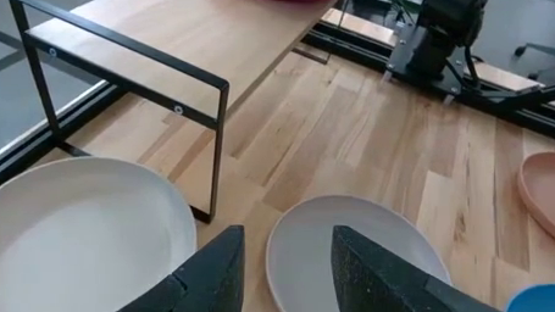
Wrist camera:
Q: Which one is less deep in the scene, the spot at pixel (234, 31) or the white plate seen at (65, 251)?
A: The white plate seen at (65, 251)
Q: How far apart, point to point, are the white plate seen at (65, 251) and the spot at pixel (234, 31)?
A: 27.2 cm
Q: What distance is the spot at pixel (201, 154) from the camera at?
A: 48.1 cm
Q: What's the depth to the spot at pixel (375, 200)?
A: 48.5 cm
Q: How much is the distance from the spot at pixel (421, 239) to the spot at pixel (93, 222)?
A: 34.5 cm
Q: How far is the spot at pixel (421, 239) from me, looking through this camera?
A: 43.3 cm
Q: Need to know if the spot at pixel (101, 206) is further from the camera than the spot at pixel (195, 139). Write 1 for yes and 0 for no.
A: 0
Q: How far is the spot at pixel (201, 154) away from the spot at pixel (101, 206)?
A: 13.3 cm
